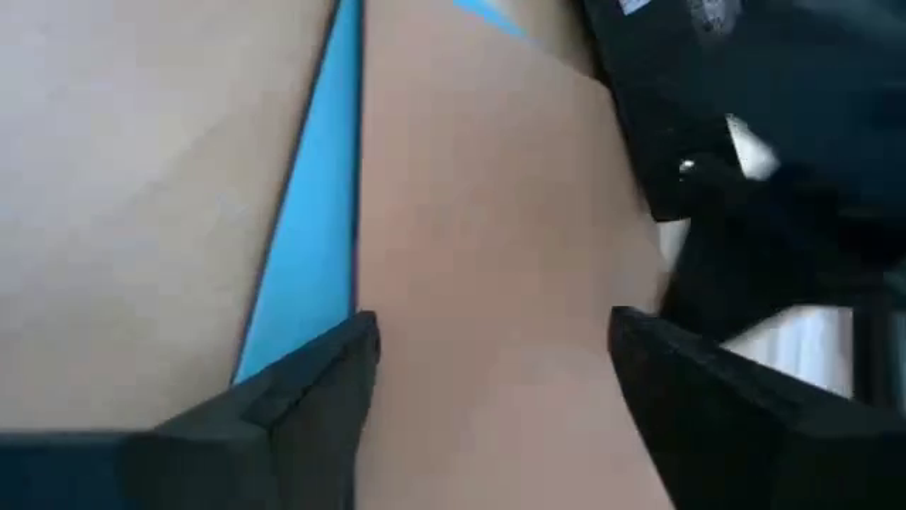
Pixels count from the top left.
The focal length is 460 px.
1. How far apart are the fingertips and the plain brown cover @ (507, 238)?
Around 6.0 cm to the plain brown cover @ (507, 238).
